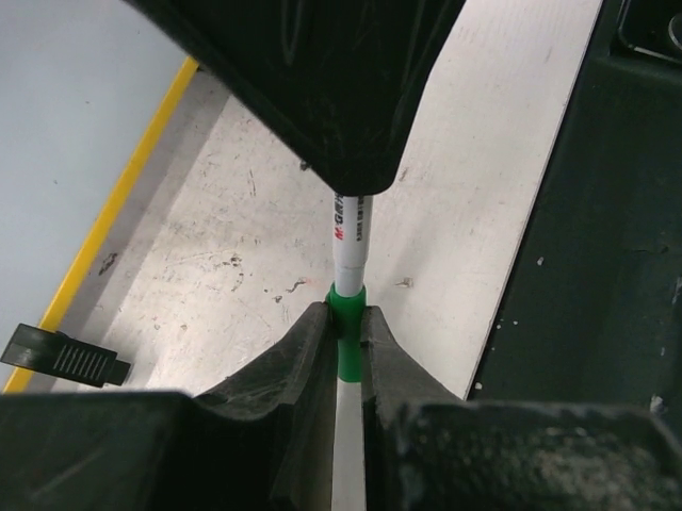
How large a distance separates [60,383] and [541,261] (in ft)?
0.643

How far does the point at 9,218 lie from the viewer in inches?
6.19

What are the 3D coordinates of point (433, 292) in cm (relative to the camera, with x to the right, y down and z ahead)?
(3.7, 1.5, 18.4)

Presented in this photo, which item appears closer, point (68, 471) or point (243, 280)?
point (68, 471)

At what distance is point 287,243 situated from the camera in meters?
0.196

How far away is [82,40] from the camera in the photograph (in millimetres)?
170

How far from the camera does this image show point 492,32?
0.748 ft

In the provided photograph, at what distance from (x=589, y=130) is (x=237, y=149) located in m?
0.161

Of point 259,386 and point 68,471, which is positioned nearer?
point 68,471

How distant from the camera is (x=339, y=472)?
11.6 cm

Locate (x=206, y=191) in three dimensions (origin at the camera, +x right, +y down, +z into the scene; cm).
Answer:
(-5.9, -2.8, 20.7)

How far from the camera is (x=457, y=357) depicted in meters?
0.174

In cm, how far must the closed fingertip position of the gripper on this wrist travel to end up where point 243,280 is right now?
6.0

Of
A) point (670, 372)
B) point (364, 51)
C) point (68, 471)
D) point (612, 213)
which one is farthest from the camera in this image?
point (612, 213)

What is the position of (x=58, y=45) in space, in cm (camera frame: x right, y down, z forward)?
(-9.9, -7.3, 16.5)

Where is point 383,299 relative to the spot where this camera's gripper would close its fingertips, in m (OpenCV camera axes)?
(0.015, -0.001, 0.035)

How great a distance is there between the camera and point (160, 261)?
197 millimetres

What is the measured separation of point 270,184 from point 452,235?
0.271 feet

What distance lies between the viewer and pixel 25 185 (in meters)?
0.160

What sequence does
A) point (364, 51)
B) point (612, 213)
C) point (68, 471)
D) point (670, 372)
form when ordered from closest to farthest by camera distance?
point (68, 471) → point (364, 51) → point (670, 372) → point (612, 213)

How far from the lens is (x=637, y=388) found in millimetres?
165

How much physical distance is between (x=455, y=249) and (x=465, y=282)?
1.5cm

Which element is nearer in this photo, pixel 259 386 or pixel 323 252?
pixel 259 386

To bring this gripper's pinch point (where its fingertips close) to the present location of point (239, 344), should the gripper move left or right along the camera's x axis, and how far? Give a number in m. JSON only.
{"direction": "left", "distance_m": 0.042}

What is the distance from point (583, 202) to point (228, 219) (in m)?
0.153

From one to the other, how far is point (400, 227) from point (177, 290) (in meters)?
0.096

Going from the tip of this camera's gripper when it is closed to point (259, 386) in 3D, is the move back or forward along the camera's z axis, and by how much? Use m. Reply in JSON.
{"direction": "back", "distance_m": 0.068}
